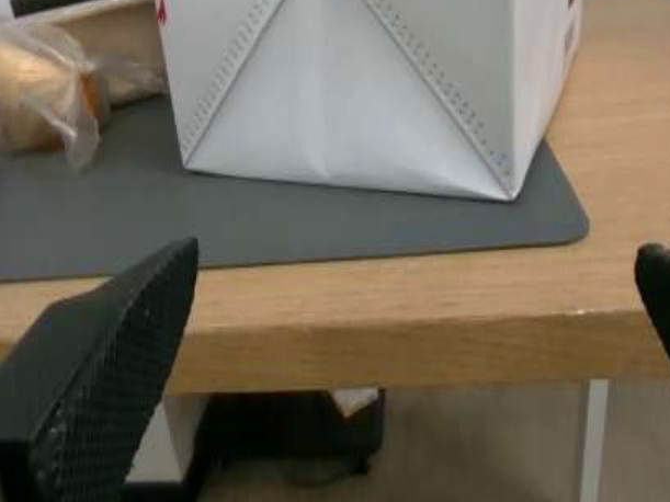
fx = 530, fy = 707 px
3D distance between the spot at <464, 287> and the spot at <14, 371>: 0.121 m
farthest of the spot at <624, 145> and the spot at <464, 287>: the spot at <624, 145>
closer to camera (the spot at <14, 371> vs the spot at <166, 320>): the spot at <14, 371>
